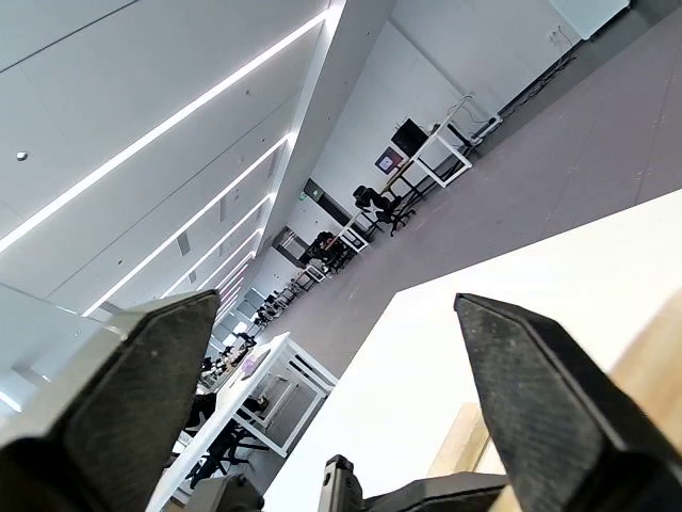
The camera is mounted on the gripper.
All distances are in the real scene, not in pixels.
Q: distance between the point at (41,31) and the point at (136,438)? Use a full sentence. The point at (136,438) lies at a distance from the point at (41,31) of about 2.25 metres.
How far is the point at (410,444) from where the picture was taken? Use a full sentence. From the viewpoint of this photo, the point at (410,444) is 0.40 metres away.
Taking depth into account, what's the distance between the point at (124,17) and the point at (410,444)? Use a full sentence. A string stretched from the point at (124,17) to the point at (410,444) would measure 2.45 metres.
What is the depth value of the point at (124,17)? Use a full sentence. Measured from the camera, the point at (124,17) is 1.74 metres away.
